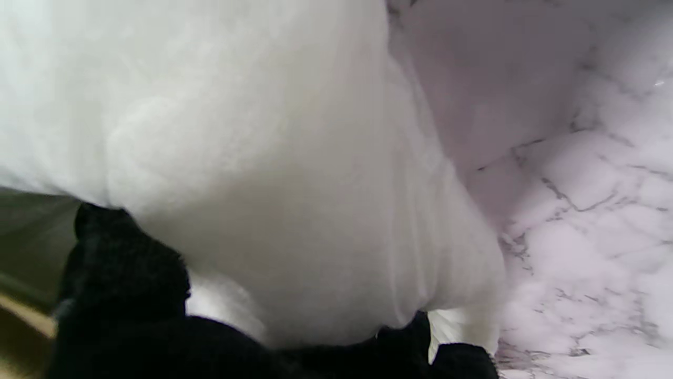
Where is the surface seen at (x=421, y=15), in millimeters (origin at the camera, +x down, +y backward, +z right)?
(-62, -96, 31)

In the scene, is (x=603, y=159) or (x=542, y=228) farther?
(x=542, y=228)

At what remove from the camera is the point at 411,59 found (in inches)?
4.13

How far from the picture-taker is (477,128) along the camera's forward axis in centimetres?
11.4

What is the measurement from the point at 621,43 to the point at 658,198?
6.8 cm

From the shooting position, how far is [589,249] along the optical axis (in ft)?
0.443

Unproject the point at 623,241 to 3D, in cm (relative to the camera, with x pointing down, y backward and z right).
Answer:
(1.8, -12.7, 13.2)

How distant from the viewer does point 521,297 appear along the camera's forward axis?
0.168m

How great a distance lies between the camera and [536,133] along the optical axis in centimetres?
10.9

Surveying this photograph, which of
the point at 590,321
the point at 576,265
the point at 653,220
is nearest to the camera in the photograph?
the point at 653,220

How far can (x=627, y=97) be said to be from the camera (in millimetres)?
94

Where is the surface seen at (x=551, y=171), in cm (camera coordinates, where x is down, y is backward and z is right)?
(-1.2, -11.7, 9.1)

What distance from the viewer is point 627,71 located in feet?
0.294

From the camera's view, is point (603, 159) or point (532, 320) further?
point (532, 320)

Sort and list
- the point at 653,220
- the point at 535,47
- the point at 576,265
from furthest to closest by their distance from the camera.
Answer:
the point at 576,265 → the point at 653,220 → the point at 535,47

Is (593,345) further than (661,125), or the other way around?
(593,345)

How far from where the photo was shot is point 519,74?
0.324 ft

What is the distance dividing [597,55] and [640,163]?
0.048 metres

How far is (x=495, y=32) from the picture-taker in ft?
0.306

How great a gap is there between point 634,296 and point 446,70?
0.155 metres

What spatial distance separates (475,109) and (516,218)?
5.9 cm

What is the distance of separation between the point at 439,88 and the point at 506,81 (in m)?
0.022
